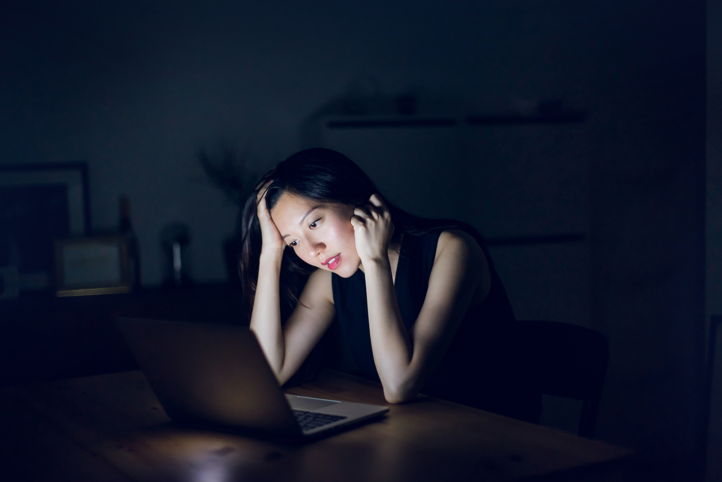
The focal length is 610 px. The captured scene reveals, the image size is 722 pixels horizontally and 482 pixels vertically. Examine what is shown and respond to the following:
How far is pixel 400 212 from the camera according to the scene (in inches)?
69.3

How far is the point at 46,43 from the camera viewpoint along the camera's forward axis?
9.05ft

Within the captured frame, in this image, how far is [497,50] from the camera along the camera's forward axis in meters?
3.61

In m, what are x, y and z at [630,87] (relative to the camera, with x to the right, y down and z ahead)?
(1.52, -0.87, 3.45)

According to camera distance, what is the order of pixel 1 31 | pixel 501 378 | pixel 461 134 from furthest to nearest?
pixel 461 134
pixel 1 31
pixel 501 378

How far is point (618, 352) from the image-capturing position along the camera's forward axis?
334cm

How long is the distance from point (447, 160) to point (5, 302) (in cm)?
216

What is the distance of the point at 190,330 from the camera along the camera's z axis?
1045 mm

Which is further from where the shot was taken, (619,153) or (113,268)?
(619,153)

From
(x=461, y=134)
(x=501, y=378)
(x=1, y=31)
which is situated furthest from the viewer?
(x=461, y=134)

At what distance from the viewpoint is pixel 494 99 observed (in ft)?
11.8

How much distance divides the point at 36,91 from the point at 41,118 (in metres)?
0.12

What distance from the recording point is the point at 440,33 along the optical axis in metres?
3.50

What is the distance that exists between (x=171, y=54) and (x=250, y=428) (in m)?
2.38

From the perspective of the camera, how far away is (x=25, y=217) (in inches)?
108

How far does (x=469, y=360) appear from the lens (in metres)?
1.67

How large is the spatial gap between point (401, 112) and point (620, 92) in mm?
1290

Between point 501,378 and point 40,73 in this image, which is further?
point 40,73

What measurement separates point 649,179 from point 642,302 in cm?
67

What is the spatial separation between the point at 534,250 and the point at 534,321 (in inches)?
69.0

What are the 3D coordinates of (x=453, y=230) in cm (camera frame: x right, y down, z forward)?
(25, -3, 165)

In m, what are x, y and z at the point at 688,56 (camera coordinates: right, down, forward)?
(1.76, -0.99, 3.28)

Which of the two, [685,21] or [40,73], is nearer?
[40,73]
